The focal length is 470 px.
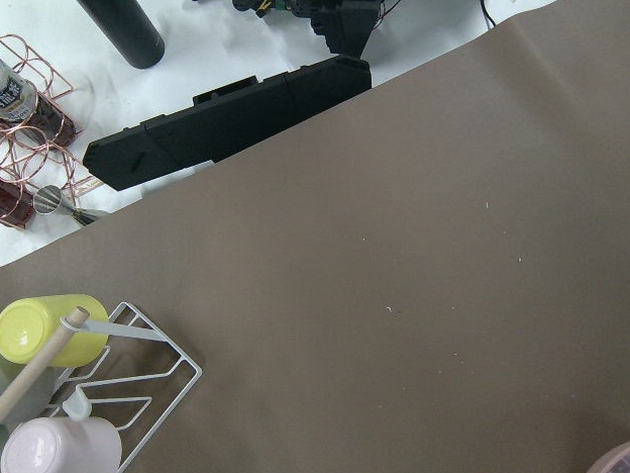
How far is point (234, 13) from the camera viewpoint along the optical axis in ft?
2.605

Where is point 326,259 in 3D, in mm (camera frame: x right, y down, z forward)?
(14, 27, 553)

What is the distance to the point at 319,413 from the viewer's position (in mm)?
507

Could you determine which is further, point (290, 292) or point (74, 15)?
point (74, 15)

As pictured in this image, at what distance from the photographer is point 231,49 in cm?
77.6

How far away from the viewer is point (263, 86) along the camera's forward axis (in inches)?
22.54

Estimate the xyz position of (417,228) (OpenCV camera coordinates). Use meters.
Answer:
(0.119, -0.009, 0.547)

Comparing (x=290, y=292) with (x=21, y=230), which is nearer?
(x=290, y=292)

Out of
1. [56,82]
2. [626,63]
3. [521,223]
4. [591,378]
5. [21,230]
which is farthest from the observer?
[56,82]

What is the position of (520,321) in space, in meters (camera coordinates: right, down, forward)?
(0.220, 0.092, 0.504)

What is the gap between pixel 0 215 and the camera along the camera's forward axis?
68.5 cm

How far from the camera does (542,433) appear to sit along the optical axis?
472 millimetres

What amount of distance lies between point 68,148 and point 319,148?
1.460 feet

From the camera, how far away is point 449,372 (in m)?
0.500

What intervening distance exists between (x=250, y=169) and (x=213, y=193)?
57 mm

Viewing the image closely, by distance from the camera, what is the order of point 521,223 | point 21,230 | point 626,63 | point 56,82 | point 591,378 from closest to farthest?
point 591,378 < point 521,223 < point 626,63 < point 21,230 < point 56,82

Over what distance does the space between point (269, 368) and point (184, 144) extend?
0.314m

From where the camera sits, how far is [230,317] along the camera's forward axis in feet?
1.806

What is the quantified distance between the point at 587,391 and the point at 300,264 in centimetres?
33.0

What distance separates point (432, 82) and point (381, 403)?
0.393 meters

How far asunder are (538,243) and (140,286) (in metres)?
0.469

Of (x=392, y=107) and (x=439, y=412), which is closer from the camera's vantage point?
(x=439, y=412)

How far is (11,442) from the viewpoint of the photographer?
1.260ft
